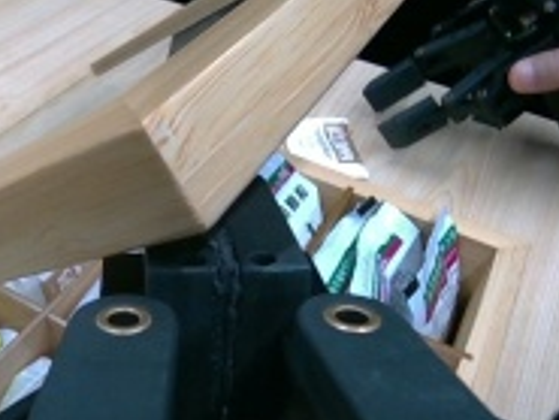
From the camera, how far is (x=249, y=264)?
86 mm

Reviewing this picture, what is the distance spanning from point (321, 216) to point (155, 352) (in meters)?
0.25

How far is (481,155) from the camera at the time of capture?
1.632 feet

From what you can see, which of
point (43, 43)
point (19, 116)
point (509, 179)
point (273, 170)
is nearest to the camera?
point (273, 170)

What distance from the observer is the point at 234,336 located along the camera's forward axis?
0.285 ft

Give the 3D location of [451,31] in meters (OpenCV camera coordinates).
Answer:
(0.113, -0.121, 0.480)

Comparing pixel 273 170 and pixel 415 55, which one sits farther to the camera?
pixel 415 55

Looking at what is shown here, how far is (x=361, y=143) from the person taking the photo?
0.49 meters

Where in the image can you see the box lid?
[116,173]

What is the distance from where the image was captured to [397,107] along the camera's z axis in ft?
1.73

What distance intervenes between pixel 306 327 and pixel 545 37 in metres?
0.40

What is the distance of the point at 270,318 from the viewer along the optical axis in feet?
0.28

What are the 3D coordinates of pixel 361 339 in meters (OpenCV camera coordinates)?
(0.009, 0.015, 0.077)

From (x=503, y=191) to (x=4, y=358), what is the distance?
0.35 meters

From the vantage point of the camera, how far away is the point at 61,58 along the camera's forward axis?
1.683 feet

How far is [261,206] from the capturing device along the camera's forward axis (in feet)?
0.34

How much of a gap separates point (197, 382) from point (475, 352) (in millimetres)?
190
